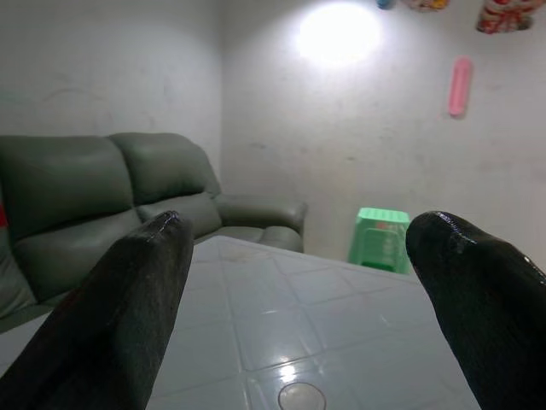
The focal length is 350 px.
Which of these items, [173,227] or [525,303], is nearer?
[525,303]

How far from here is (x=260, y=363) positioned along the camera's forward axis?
404 mm

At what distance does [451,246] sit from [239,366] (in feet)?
1.222

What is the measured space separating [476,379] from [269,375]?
0.351m

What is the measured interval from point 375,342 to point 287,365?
0.128 metres

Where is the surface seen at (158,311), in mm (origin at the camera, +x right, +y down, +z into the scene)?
(-25, 24, 74)

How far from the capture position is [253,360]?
0.407 meters

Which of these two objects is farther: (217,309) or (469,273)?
(217,309)

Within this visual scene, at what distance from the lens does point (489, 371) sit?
0.069m

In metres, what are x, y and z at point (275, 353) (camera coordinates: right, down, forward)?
(0.003, 0.188, 0.423)

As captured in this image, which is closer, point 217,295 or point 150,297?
point 150,297

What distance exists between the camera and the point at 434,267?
8.7 centimetres

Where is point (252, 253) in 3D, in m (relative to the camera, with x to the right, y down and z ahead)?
(-0.046, 0.120, 0.778)

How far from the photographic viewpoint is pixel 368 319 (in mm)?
507

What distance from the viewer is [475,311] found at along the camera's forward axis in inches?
2.82

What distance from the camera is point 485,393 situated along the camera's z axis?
71 millimetres

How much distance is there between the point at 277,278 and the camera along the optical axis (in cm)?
63.8

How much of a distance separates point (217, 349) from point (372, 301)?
267mm

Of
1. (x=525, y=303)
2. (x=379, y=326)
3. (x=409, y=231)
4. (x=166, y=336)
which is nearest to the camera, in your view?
(x=525, y=303)

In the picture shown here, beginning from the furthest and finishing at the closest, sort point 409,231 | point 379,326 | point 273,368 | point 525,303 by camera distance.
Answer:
point 379,326
point 273,368
point 409,231
point 525,303

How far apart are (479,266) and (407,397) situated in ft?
1.184

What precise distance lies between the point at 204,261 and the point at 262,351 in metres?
0.319

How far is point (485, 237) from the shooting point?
0.251ft
